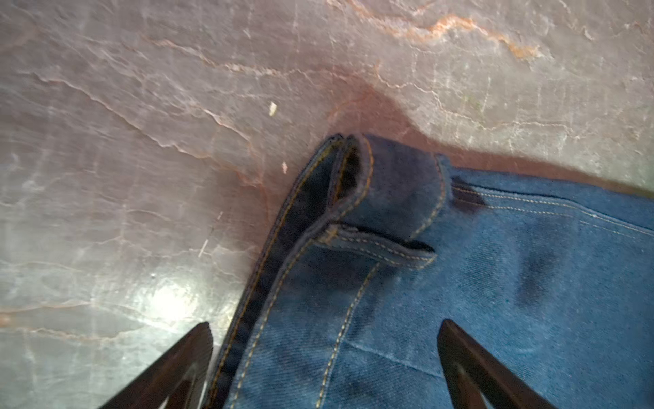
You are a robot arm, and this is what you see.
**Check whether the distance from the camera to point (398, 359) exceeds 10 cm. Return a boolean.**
True

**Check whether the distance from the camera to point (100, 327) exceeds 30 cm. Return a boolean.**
False

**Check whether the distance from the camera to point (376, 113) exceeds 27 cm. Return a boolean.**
False

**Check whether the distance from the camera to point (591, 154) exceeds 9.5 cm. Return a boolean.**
True

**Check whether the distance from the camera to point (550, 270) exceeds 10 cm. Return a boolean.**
True

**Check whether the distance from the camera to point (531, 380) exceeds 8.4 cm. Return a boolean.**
True

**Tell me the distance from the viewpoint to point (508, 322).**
About 14.7 cm

